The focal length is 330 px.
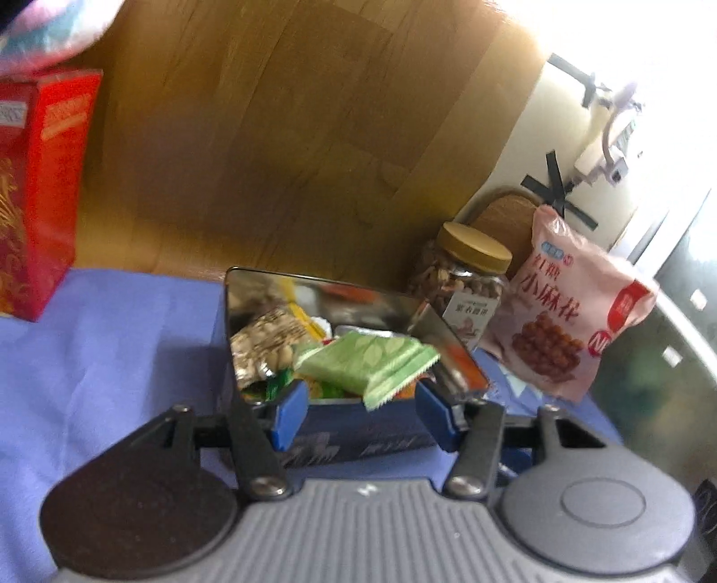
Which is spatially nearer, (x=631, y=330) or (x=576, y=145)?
(x=576, y=145)

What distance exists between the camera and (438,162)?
315mm

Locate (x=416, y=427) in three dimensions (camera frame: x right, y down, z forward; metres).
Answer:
(0.037, 0.088, 0.233)

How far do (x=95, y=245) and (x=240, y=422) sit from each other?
30.8 cm

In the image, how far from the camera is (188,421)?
8.0cm

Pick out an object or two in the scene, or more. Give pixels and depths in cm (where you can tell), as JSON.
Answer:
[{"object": "pink bag", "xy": [569, 309], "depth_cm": 37.8}, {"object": "open dark tin", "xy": [359, 431], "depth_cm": 20.3}, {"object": "red box", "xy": [41, 192]}, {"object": "table", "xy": [112, 341], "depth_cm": 20.3}, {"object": "green packet", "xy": [372, 363], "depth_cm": 22.2}, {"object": "nut jar", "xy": [462, 282], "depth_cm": 33.0}]

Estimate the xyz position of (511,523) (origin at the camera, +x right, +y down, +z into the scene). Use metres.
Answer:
(0.027, 0.040, 0.049)

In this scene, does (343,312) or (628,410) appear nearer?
(343,312)

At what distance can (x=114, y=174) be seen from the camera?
0.229 meters

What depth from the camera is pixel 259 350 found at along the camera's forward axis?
0.737 feet

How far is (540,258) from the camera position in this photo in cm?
39.5

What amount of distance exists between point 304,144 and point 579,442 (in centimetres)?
29.8

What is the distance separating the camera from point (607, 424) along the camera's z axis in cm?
42.7

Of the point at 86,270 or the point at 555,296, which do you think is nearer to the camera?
the point at 86,270

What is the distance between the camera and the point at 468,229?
37.5 centimetres

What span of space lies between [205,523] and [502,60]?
15.15 inches

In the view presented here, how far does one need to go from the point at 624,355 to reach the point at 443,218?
45.7 centimetres

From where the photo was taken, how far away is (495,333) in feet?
1.507
